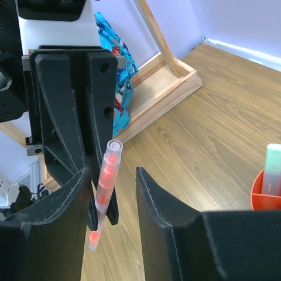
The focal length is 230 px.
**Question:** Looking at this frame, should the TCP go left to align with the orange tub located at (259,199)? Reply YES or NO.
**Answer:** NO

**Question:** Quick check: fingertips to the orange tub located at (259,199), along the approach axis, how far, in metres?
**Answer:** 0.067 metres

